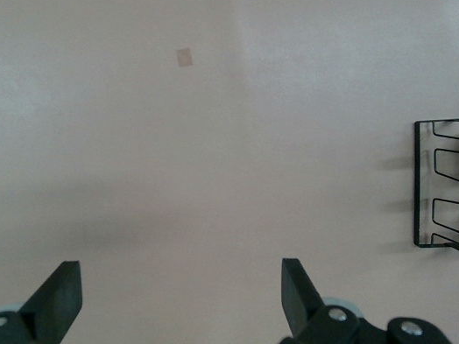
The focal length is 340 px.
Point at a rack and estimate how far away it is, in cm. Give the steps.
Location: (448, 153)
Edges: (447, 119), (447, 246)
Apparent size = 246 - 119 = 127 px
Real size ≈ 22.6 cm
Depth = focal length × real size / apparent size = 340 × 22.6 / 127 = 60.5 cm
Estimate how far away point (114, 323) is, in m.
0.612
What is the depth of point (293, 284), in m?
0.128
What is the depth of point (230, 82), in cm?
58.1
